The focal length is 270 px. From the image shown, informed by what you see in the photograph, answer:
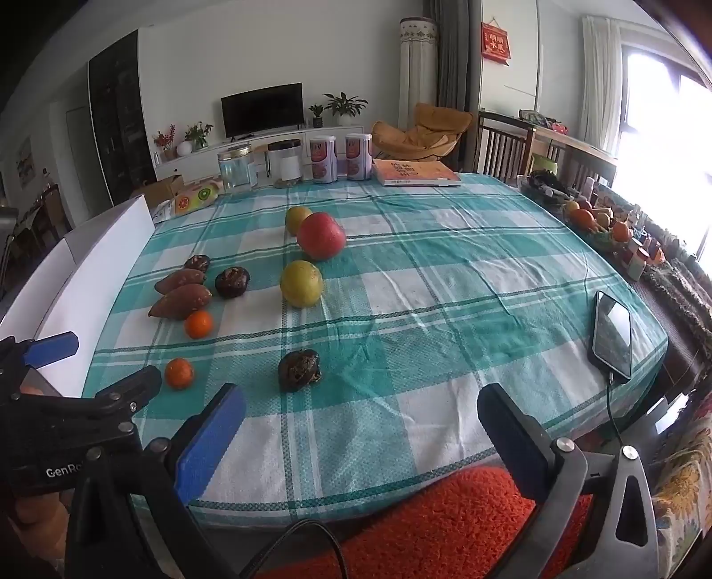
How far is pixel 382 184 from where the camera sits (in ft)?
2.020

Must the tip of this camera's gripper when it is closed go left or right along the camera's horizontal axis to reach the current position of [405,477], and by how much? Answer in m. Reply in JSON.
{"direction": "right", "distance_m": 0.032}

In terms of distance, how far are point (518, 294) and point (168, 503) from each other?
1.273 feet

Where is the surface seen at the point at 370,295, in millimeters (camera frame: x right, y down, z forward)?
(11, -13, 323)

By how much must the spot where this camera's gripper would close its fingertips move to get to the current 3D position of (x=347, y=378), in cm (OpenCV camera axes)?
(-1.3, 2.8, 11.1)

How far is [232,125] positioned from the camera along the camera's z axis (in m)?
2.220

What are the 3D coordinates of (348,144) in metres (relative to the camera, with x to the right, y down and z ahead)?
(-0.029, -0.393, 0.584)

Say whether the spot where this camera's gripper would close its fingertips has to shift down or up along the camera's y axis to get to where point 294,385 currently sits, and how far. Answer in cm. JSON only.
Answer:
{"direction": "down", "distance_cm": 2.9}

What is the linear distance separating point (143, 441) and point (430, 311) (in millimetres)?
339

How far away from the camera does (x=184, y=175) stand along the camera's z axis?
231.8 centimetres

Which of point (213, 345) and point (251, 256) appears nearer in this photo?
point (213, 345)

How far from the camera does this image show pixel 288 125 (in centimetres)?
239.1

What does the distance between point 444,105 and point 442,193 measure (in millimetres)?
2360

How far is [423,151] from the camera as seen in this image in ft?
5.442

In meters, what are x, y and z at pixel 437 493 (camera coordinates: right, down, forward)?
(0.054, 0.131, 0.154)

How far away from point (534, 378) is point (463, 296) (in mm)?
134

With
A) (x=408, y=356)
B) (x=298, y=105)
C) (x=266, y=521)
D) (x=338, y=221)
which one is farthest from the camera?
(x=298, y=105)

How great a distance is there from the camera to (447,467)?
0.177 meters

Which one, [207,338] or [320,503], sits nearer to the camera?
[320,503]

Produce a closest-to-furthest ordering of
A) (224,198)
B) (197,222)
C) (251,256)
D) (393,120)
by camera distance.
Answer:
(251,256)
(197,222)
(224,198)
(393,120)

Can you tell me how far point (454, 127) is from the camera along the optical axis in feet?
6.194

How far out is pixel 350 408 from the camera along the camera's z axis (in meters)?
0.218

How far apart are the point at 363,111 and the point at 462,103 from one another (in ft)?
3.538

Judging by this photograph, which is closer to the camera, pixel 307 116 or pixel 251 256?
pixel 251 256

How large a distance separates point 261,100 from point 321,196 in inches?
103.33

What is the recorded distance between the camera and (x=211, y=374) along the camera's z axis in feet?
0.789

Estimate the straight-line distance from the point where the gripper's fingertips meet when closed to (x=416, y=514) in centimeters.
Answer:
10.5
